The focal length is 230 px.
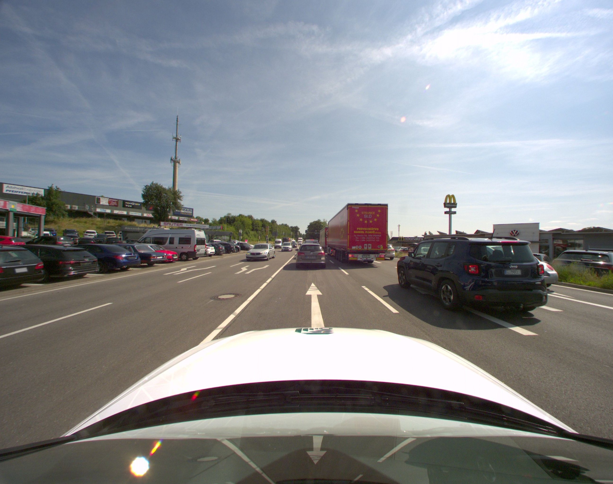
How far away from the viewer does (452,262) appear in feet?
16.5

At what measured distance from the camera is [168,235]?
63.4 ft

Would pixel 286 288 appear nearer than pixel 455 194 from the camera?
Yes

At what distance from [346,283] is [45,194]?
84.8 metres

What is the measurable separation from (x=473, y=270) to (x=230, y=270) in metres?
11.3

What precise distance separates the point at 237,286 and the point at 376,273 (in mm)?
6413

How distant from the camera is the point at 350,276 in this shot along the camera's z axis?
32.5 ft

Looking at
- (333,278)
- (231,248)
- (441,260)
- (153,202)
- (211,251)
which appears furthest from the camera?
(153,202)

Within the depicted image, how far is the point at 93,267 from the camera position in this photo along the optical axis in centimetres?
1027

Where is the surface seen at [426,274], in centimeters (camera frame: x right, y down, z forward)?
(308, 91, 613)

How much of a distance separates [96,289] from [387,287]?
32.1ft

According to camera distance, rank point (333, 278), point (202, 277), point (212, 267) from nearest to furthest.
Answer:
1. point (333, 278)
2. point (202, 277)
3. point (212, 267)

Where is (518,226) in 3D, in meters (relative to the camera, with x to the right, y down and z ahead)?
(26.52, -1.78, 29.33)

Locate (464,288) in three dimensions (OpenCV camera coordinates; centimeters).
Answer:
(312, 96, 465)

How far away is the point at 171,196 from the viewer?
62.6 meters

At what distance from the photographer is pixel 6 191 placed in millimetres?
52634

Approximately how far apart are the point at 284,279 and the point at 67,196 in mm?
82806

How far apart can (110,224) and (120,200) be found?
43.3 feet

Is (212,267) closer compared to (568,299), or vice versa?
(568,299)

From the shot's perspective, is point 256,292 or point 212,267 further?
point 212,267

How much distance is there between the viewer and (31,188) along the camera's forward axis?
5581 cm

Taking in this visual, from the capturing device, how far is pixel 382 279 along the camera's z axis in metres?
9.31

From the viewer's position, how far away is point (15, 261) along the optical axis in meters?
7.57
